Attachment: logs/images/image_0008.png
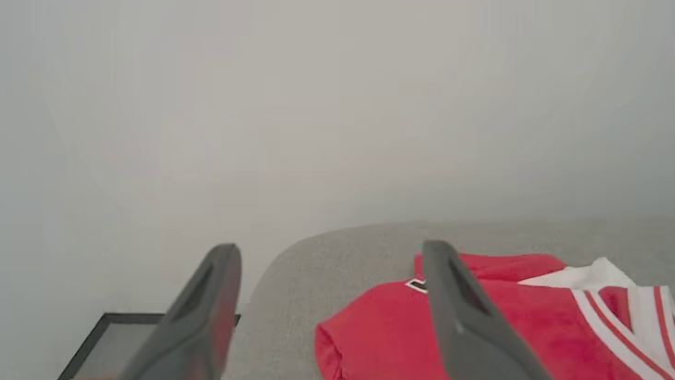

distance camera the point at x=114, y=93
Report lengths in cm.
approximately 58.2 cm
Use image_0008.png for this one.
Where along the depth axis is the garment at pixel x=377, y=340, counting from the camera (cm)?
approximately 30.3 cm
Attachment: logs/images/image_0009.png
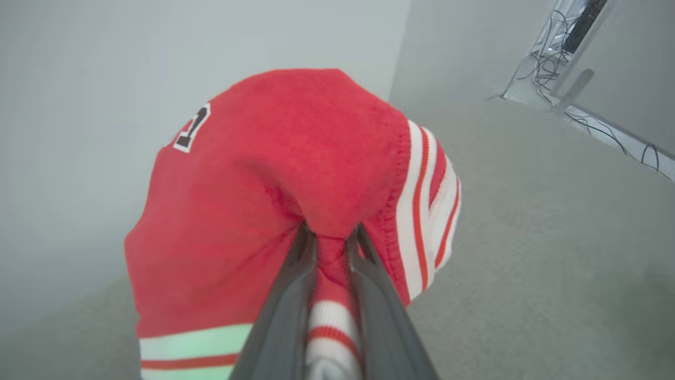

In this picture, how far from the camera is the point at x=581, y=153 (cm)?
approximately 42.3 cm
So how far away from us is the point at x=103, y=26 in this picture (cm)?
approximately 21.6 cm
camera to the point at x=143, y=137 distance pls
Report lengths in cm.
approximately 29.1 cm
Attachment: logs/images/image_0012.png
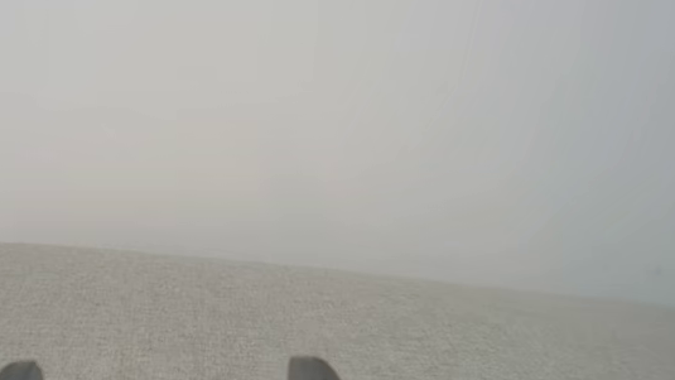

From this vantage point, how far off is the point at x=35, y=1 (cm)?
approximately 50.8 cm
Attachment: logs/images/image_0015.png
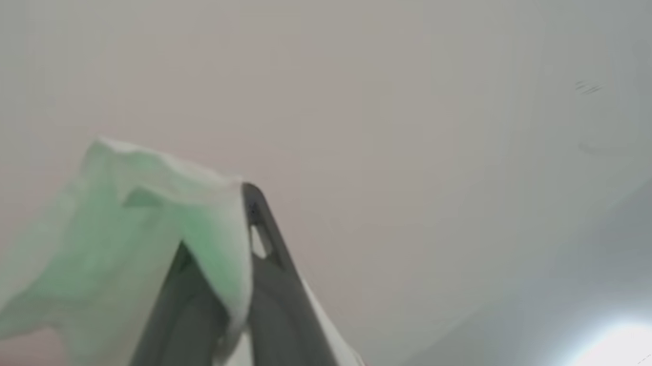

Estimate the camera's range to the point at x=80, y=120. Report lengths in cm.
approximately 23.0 cm
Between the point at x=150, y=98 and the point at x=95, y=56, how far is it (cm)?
approximately 3.8 cm
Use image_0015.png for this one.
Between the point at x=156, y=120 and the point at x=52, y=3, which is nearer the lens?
the point at x=52, y=3
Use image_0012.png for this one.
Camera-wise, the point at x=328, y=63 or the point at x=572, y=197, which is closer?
the point at x=328, y=63
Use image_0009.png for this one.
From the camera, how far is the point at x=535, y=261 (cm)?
approximately 26.7 cm
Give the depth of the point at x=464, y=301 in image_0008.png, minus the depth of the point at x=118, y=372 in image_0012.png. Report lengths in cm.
-21.6 cm
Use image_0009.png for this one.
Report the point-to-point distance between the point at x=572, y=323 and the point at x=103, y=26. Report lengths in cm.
approximately 49.9 cm
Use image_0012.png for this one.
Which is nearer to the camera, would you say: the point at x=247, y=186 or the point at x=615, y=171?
the point at x=247, y=186
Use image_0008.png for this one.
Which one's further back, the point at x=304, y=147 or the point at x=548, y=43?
the point at x=304, y=147
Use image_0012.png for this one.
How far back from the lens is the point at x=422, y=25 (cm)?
approximately 60.9 cm
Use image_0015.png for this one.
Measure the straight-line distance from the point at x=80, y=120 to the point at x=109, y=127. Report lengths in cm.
approximately 1.6 cm
